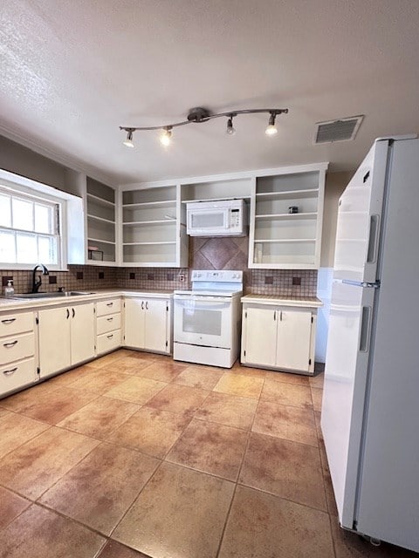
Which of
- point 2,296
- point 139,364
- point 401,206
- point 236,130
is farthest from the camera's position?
point 139,364

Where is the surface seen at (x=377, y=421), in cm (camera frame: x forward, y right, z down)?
(101, 68, 58)

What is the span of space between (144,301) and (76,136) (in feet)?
6.37

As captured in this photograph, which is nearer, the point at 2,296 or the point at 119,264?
the point at 2,296

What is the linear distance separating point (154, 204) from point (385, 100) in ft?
9.04

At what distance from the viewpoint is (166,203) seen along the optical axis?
3.59 meters

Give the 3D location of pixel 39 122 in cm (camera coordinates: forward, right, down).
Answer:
(206, -141, -130)

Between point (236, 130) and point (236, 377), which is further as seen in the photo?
point (236, 377)

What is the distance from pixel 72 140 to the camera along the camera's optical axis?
2.36 m

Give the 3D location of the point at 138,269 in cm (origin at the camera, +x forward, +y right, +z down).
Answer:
(400, -115, -15)

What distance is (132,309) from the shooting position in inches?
133

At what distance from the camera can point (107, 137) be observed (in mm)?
2273

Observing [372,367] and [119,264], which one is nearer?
[372,367]

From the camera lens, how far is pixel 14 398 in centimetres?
217

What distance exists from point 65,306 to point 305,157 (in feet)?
9.81

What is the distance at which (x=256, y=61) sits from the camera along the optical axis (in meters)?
1.40

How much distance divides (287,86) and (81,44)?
1.21 meters

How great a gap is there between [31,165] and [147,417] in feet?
9.11

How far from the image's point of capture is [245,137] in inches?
87.5

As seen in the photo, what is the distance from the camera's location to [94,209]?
3541mm

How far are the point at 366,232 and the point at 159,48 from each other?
1.44 metres

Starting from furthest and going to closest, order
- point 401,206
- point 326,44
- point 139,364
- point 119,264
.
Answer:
point 119,264 > point 139,364 > point 326,44 > point 401,206

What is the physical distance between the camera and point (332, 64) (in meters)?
1.40
